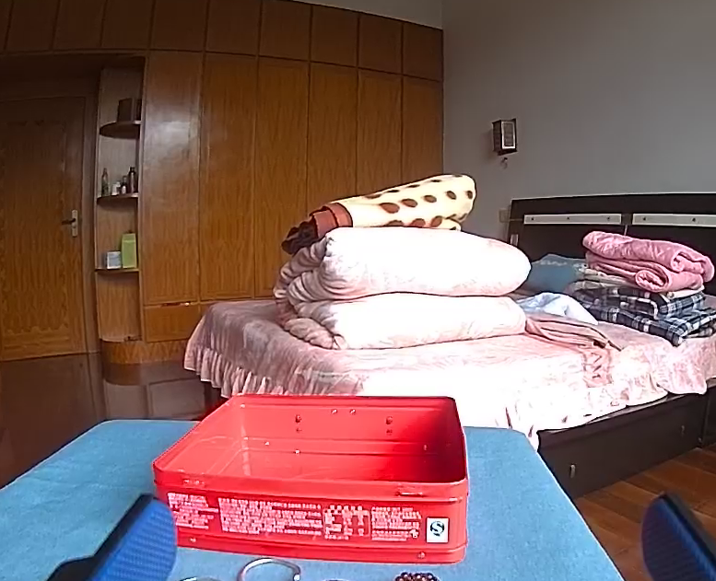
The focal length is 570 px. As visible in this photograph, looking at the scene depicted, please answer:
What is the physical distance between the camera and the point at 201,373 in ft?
8.14

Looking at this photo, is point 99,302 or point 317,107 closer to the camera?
point 99,302

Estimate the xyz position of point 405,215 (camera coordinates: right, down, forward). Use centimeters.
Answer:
(13.1, -20.7, 156.1)

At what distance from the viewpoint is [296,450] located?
24.80 inches

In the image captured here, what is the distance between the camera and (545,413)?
1.42 m

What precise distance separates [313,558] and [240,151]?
364.9cm

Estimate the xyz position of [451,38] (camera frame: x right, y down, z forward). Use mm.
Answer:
(722, -2072, 4263)

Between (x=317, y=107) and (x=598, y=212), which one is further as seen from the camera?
(x=317, y=107)

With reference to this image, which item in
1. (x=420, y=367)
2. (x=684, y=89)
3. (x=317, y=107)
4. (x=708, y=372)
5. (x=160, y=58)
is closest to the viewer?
(x=420, y=367)

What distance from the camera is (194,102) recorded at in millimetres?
3604

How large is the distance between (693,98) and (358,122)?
2.40 meters

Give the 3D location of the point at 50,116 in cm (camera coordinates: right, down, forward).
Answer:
(-228.6, -132.2, 362.2)

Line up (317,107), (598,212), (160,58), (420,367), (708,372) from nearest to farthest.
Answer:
(420,367)
(708,372)
(598,212)
(160,58)
(317,107)

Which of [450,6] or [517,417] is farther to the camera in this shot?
[450,6]

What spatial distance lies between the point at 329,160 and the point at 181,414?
7.084 ft

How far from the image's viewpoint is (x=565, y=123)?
327.7 centimetres

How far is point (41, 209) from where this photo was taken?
12.042ft

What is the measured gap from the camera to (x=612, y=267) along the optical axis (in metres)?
1.96

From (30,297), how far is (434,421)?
3.94 m

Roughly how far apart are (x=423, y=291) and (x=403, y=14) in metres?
3.47

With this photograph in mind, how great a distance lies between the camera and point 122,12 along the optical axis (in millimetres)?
3314

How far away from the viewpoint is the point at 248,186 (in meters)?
3.82

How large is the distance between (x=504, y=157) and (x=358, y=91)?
1201mm
